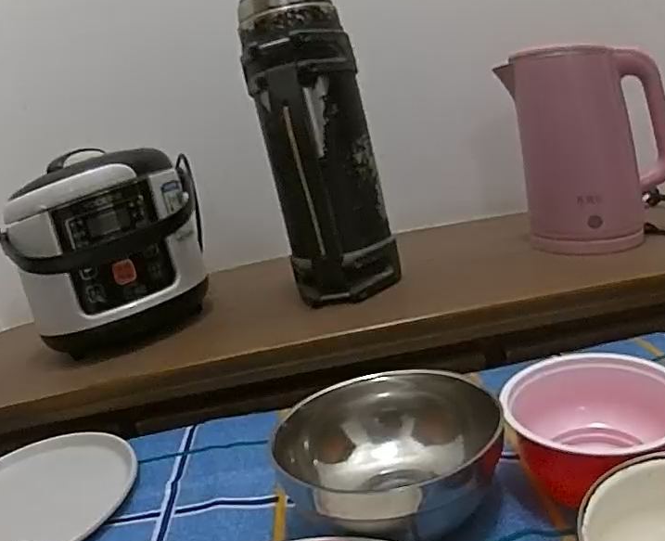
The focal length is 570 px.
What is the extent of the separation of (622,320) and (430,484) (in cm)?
34.4

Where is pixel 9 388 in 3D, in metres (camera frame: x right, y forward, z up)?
(-0.352, 0.540, -0.116)

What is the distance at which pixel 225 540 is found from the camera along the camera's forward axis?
0.986 feet

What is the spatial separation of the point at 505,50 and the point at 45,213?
27.06 inches

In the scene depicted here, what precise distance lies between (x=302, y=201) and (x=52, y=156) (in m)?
0.515

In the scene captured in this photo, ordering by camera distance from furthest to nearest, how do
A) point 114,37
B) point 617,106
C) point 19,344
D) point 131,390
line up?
point 114,37 > point 19,344 > point 617,106 > point 131,390

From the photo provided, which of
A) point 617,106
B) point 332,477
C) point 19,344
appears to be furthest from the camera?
point 19,344

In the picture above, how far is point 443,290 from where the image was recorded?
544mm

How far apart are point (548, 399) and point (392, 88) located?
60.6 cm

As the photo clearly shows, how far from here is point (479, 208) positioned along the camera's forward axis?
0.868 metres

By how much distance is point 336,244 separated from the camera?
0.548 m

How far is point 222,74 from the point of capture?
0.811 meters

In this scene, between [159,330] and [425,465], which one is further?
[159,330]

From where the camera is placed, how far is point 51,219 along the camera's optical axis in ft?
1.696

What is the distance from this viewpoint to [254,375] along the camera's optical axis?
0.483m

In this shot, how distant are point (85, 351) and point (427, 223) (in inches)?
21.05

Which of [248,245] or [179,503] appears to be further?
[248,245]

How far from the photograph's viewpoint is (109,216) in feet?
1.763

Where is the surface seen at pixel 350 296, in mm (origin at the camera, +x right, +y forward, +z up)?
(17, 556, -25)

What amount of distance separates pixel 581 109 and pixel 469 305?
0.886 feet

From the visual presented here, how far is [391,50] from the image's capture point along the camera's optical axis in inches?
32.01

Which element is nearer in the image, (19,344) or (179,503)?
(179,503)

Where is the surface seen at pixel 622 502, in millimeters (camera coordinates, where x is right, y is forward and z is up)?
(138, 224, -100)
